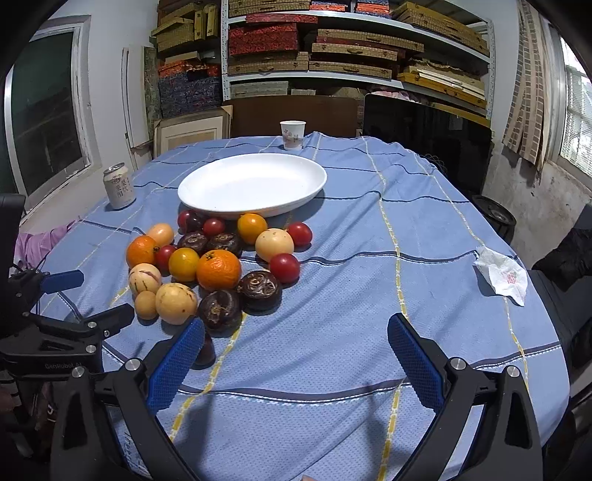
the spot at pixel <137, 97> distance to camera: 41.1 in
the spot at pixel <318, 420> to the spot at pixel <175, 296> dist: 5.8 in
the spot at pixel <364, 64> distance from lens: 40.5 in
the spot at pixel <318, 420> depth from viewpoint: 4.6 in
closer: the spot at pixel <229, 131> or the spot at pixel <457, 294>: The spot at pixel <457, 294>
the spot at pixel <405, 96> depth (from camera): 44.5 in
